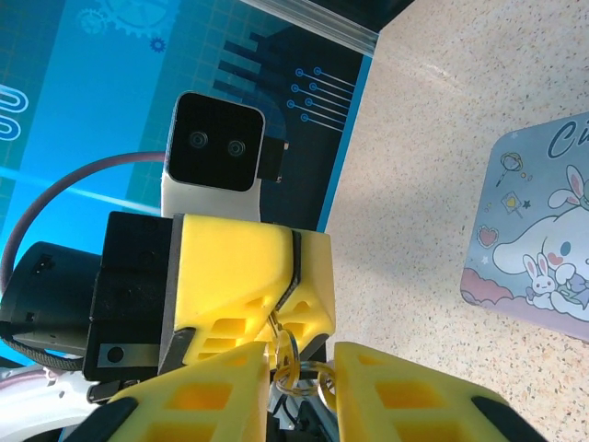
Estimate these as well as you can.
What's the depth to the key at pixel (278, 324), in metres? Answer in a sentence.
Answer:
The key at pixel (278, 324) sits 0.102 metres from the camera.
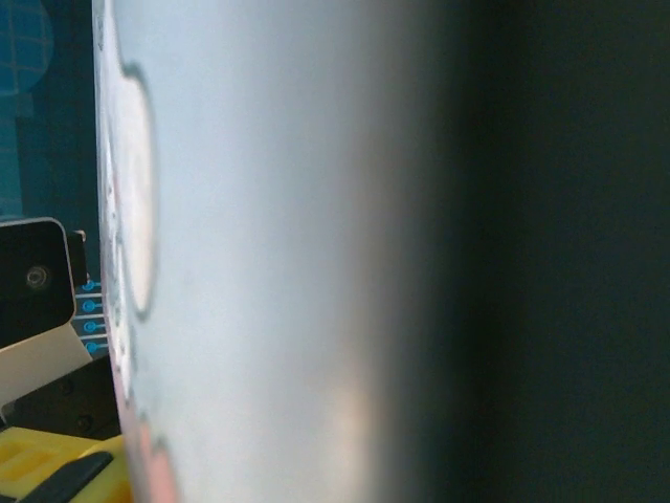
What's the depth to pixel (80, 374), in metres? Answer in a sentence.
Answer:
Pixel (80, 374) sits 0.152 metres from the camera.
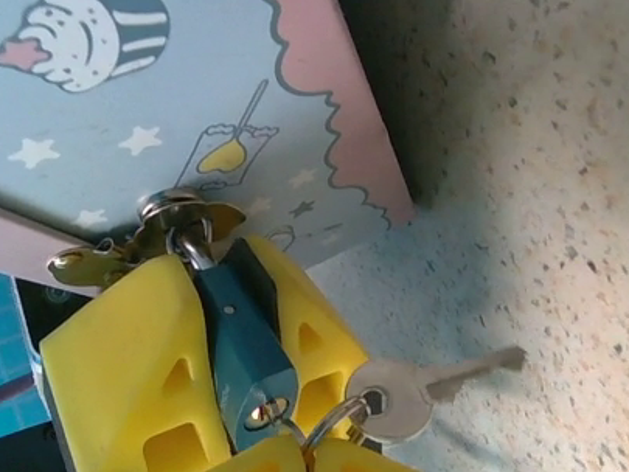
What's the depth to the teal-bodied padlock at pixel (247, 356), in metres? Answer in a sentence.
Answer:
The teal-bodied padlock at pixel (247, 356) sits 0.095 metres from the camera.
